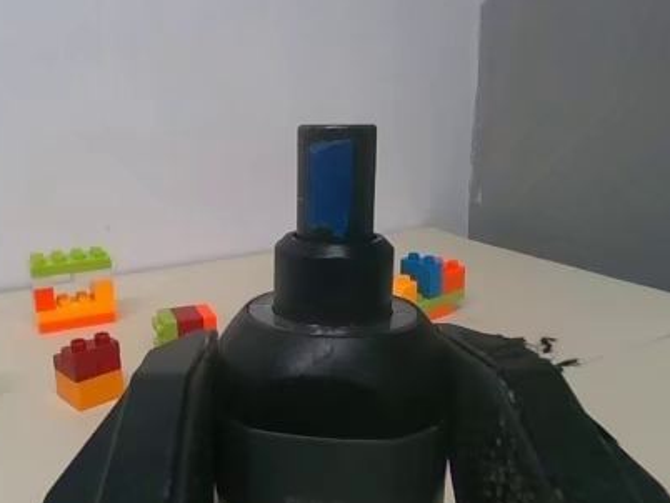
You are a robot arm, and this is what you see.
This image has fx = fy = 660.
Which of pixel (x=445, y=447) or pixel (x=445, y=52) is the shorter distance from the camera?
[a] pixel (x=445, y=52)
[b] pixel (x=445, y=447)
b
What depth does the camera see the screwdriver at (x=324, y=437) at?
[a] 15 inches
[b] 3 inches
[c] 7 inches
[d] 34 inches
b
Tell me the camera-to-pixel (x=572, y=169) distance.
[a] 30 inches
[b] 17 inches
a
